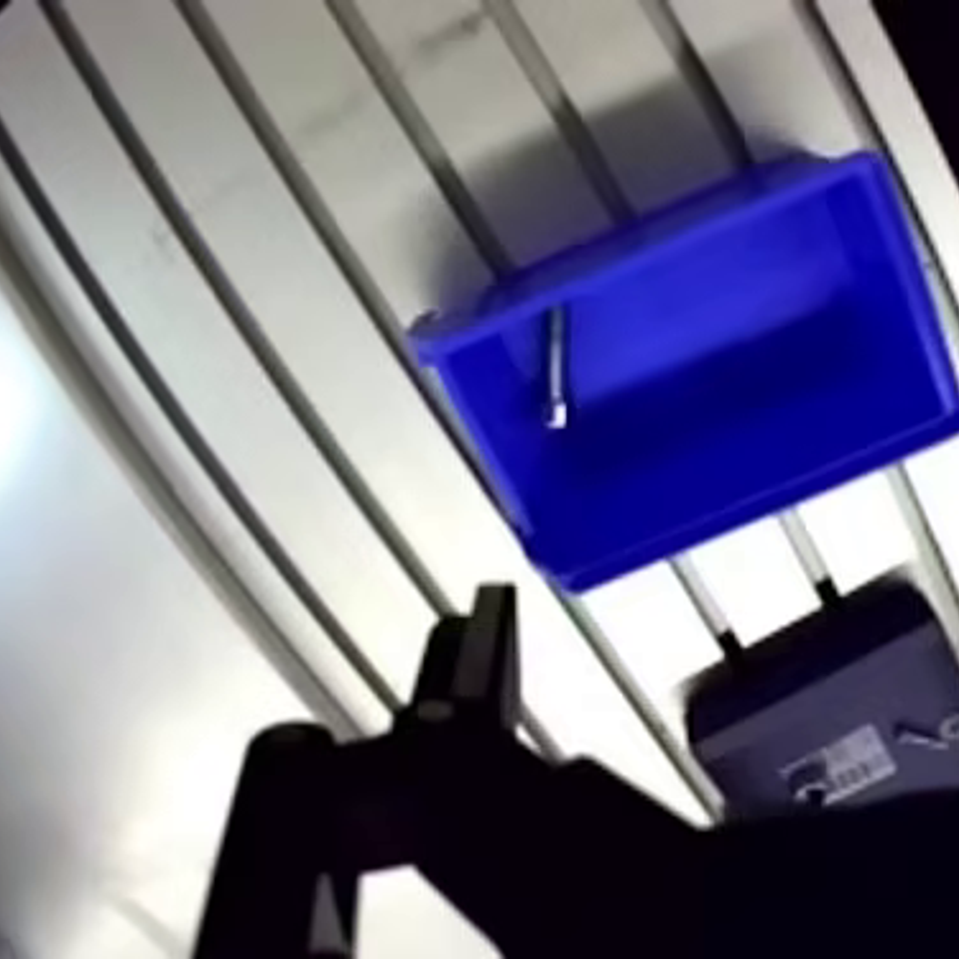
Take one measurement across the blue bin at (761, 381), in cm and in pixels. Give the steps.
Actual size ≈ 16.7 cm
Edge pixels: (485, 459), (922, 274)
Size in pixels = sqrt((922 - 485)^2 + (459 - 274)^2) = 475 px
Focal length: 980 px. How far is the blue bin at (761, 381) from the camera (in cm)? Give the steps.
Distance = focal length * actual size / size in pixels = 980 * 16.7 / 475 = 34.5 cm
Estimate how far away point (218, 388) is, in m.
0.38
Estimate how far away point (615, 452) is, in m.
0.39
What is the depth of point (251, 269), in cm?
36.2
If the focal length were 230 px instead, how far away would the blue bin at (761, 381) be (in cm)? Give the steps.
Distance = focal length * actual size / size in pixels = 230 * 16.7 / 475 = 8.1 cm
